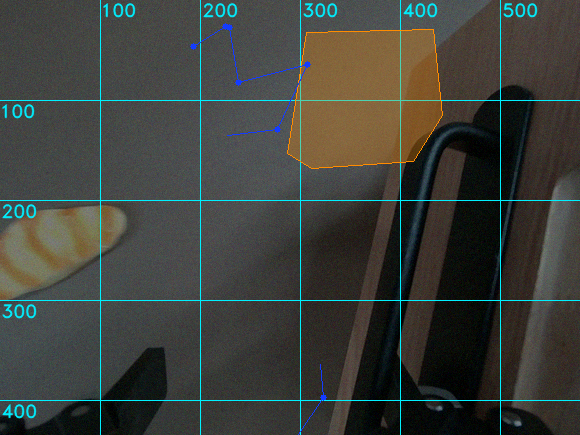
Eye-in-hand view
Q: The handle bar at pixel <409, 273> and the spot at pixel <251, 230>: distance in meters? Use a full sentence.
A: The straight-line distance between the handle bar at pixel <409, 273> and the spot at pixel <251, 230> is 0.260 m.
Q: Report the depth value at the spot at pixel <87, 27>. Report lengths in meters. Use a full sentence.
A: The camera is separated from the spot at pixel <87, 27> by 0.336 m.
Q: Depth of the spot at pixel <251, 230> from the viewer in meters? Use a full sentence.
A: The distance from the camera to the spot at pixel <251, 230> is 0.363 m.
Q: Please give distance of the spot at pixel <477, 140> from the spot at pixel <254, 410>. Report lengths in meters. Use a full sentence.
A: The straight-line distance between the spot at pixel <477, 140> and the spot at pixel <254, 410> is 0.339 m.
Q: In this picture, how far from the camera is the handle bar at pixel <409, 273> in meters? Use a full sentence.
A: The distance from the camera to the handle bar at pixel <409, 273> is 0.116 m.
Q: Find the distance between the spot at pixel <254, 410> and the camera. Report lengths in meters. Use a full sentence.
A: The spot at pixel <254, 410> has a depth from the camera of 0.361 m.
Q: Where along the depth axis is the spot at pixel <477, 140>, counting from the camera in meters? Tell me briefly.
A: The spot at pixel <477, 140> sits 0.131 m from the camera.
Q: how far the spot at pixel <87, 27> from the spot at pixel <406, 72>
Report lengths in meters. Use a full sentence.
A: A straight line from the spot at pixel <87, 27> to the spot at pixel <406, 72> would be 0.334 m long.
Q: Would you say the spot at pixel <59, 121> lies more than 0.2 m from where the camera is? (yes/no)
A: Yes.
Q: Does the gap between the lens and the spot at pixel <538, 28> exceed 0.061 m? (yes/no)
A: Yes.
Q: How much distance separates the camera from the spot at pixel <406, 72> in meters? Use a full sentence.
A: Measured from the camera, the spot at pixel <406, 72> is 0.399 m away.
